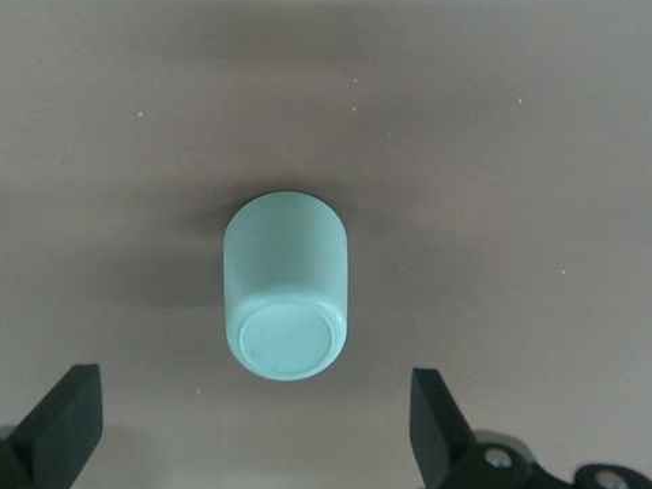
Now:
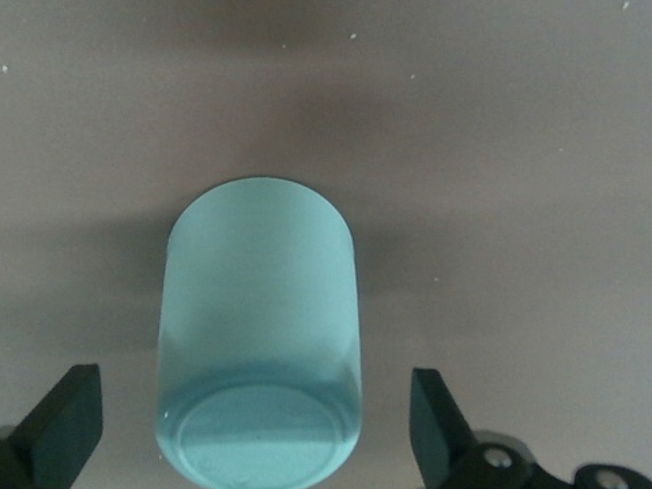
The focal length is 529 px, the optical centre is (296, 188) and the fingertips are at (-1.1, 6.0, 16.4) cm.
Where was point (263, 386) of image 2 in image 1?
[292, 303]
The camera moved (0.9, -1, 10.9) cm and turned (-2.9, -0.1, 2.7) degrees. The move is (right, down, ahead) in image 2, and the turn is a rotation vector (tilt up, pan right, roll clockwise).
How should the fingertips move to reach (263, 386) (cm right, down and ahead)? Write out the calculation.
Same point in image 1: (292, 303)
Lens distortion: small
Corrected for the turn = (292, 303) rotated by (2.9, 0.1, -2.7) degrees = (298, 275)
Shift in y = 275 − 386 = -111 px
Pixels from centre = 275 − 188 = 87 px
Depth = (focal length × move down − pixels from centre × move ahead) ÷ shift = (529 × (-1) − 87 × 10.9) ÷ (-111) = (-529 − 948.3) ÷ (-111) = -1477.3 ÷ (-111) = 13.3 cm
Right of the camera = (x − centre x) × depth ÷ focal length = (263 − 296) × 13.3 ÷ 529 = -0.8 cm
Down from the camera = (y − centre y) × depth ÷ focal length = (386 − 188) × 13.3 ÷ 529 = 5.0 cm
From the fingertips = (right, down, depth) − fingertips = (-0.8, 5.0, 13.3) − (-1.1, 6.0, 16.4) = (0.3, -1.0, -3.1) cm
Would closing now pinch that exact spot? maybe
